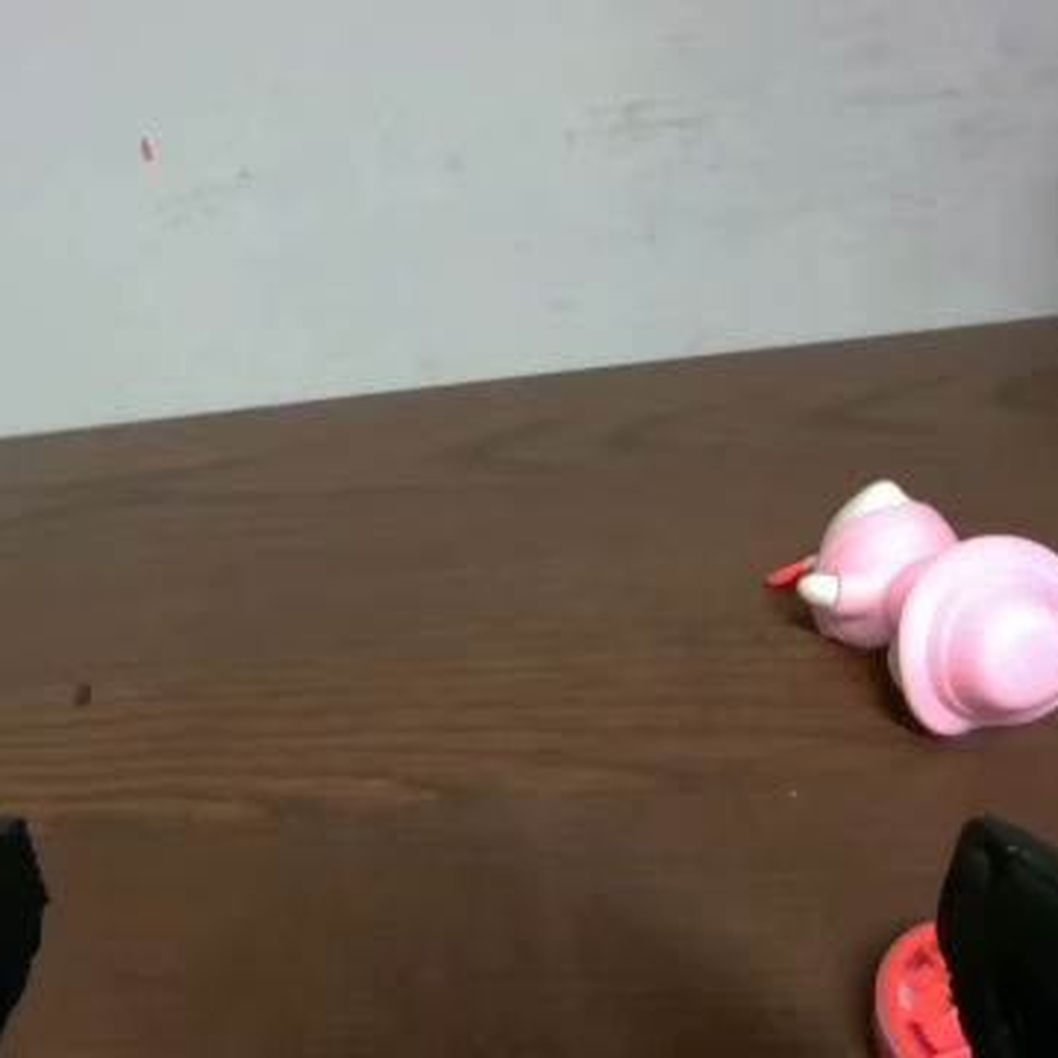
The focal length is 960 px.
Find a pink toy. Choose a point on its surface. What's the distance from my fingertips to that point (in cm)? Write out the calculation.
Where the fingertips would meet: pixel (464, 869), depth ≈ 9.5 cm
Pink toy: pixel (980, 612), depth ≈ 29.3 cm
Ahead = object depth − fingertip depth = 29.3 − 9.5 = 19.8 cm
Right of the fingertips ≈ 15.7 cm
Down from the fingertips ≈ -0.9 cm
Straight-line distance = √(ahead² + right² + down²) = √(19.8² + 15.7² + (-0.9)²) = 25.3 cm
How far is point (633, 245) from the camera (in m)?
0.567
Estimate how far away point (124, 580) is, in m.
0.475
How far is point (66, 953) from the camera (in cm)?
29.4
